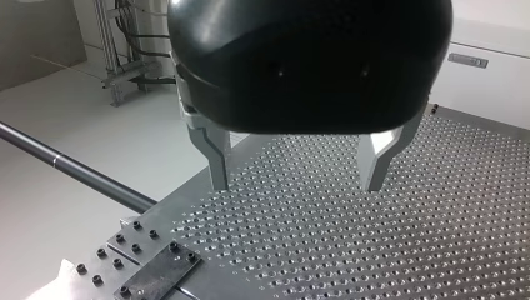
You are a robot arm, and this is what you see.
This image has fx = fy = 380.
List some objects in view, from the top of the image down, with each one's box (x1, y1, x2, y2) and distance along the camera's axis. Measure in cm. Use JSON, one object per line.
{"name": "black metal tube", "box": [0, 122, 156, 214], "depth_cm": 63.4}
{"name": "metal mounting plate", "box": [114, 245, 201, 300], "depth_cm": 46.2}
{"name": "black bolt", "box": [76, 264, 88, 275], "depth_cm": 46.4}
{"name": "black bolt", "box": [92, 275, 102, 286], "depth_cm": 45.2}

